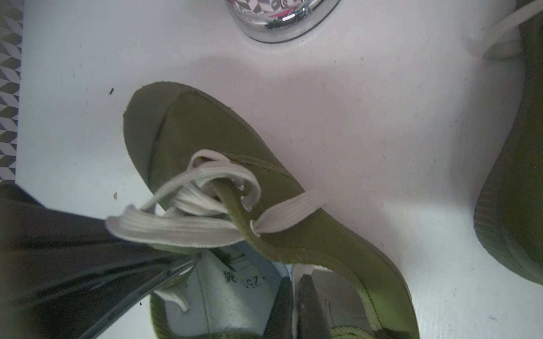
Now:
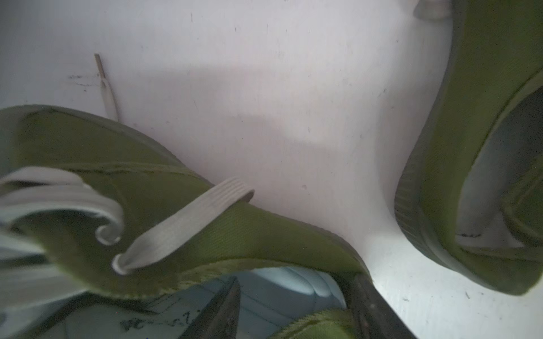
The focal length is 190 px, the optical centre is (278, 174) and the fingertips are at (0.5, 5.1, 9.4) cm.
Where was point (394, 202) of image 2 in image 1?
[474, 219]
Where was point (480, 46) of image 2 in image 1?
out of view
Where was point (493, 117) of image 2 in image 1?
out of view
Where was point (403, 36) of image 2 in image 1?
[472, 75]
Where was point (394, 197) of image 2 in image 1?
[473, 214]
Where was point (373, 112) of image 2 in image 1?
[446, 140]
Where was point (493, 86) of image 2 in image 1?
out of view
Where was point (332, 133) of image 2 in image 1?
[406, 159]
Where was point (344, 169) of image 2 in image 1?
[419, 190]
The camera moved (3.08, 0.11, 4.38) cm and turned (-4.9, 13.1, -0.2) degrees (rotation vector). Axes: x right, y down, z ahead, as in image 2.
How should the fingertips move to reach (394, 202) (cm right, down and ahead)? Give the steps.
Same point in image 1: (474, 219)
Lens distortion: small
Corrected for the turn = (474, 219) rotated by (4.9, -13.1, 0.2) degrees = (398, 196)
Disparity in y = 196 - 202 = -6 px, too small to triangulate
Depth ≈ 12.6 cm
Right of the camera ≈ 7.6 cm
Down from the camera ≈ 1.7 cm
Offset = (right, down, depth) - fingertips = (7.6, 1.7, 12.6) - (0.5, 5.1, 9.4) = (7.1, -3.4, 3.2) cm
If I closed now, would that point be between the fingertips? no
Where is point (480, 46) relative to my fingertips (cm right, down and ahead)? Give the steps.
Same point in image 1: out of view, so can't triangulate
Depth ≈ 8.7 cm
Right of the camera ≈ 9.2 cm
Down from the camera ≈ -5.5 cm
Offset = (right, down, depth) - fingertips = (9.2, -5.5, 8.7) - (0.5, 5.1, 9.4) = (8.7, -10.6, -0.7) cm
If I closed now, would that point be between the fingertips? no
